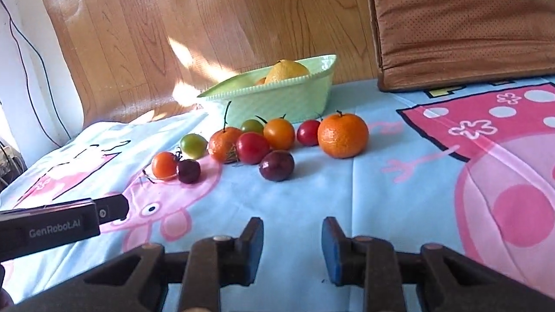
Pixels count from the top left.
**Question:** If the arm must stay on the far side of the green tomato at x=194, y=147 from the big orange at x=342, y=133, which side of the green tomato at x=194, y=147 should it be on, right or left? Format: JSON
**Answer:** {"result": "left"}

**Question:** If I want to set a napkin beside the green tomato at x=194, y=147 on the side facing the orange tomato at x=278, y=131, which side of the green tomato at x=194, y=147 is that in the image, right or left? Format: JSON
**Answer:** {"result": "right"}

